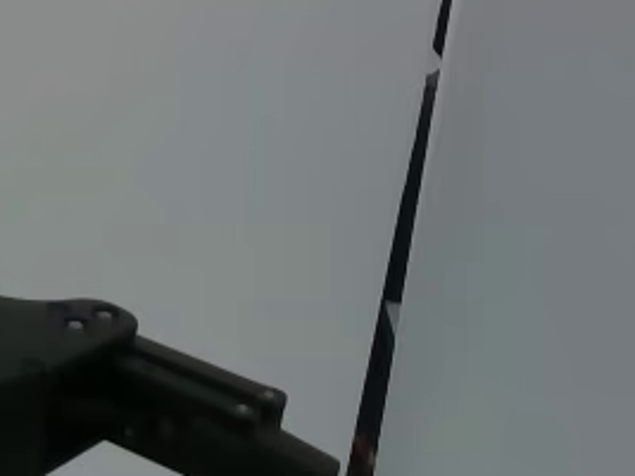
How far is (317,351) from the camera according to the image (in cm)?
86.0

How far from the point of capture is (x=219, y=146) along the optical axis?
0.80 metres

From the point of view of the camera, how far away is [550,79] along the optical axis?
780 millimetres

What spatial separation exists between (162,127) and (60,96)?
0.199 ft

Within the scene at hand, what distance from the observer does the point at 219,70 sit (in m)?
0.79

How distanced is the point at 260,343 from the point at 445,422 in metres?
0.12

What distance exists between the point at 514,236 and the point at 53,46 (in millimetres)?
268

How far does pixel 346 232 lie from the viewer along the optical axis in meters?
0.85

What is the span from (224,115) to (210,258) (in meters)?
0.08

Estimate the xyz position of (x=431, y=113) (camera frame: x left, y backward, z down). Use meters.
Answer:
(-0.067, -0.869, -0.073)

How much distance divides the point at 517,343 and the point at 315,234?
13.4 centimetres

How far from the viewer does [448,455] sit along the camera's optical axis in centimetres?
84.2

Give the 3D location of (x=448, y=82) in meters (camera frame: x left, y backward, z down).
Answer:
(-0.076, -0.865, -0.091)

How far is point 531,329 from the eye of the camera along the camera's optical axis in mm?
780

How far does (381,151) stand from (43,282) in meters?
0.21

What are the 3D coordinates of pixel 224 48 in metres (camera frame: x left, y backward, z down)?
(0.051, -0.789, -0.102)

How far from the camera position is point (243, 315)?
0.83 metres

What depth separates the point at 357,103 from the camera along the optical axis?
834 mm
